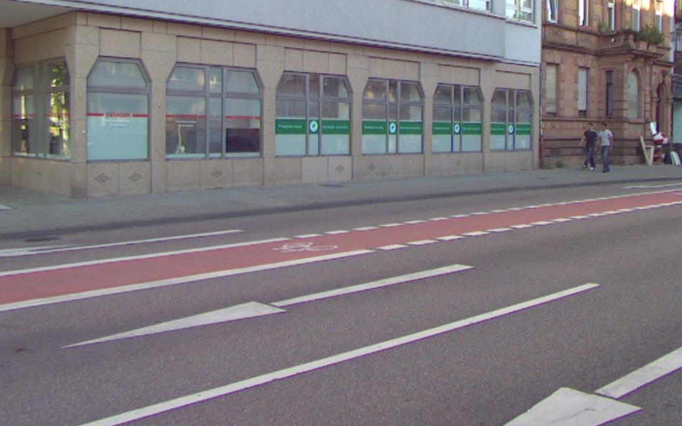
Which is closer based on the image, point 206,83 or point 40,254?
point 40,254

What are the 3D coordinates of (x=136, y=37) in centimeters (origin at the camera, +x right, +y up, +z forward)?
(-470, 388, 1596)

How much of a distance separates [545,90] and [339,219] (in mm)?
17940

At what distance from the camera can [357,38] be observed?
20804 millimetres

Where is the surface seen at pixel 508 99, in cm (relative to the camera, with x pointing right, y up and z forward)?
(619, 411, 2701)

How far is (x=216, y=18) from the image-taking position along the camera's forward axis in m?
17.0

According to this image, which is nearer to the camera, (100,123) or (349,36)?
(100,123)

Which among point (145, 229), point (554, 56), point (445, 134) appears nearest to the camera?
point (145, 229)

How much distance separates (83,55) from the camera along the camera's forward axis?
49.3ft

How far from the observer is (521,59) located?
27394 millimetres

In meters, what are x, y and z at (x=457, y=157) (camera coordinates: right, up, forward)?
(4.01, 1.86, 25.07)

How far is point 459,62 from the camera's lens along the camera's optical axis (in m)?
24.6

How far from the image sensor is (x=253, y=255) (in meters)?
9.23

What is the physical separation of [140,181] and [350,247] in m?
8.03

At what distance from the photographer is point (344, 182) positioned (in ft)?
64.5

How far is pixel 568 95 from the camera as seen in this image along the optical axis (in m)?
30.1

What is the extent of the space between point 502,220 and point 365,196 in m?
4.63

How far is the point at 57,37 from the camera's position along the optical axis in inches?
616

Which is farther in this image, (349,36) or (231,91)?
(349,36)

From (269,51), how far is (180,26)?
109 inches

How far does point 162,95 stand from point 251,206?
3941 mm

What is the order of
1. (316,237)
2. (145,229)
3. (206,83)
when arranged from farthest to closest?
(206,83) → (145,229) → (316,237)

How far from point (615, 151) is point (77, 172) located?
2426 cm
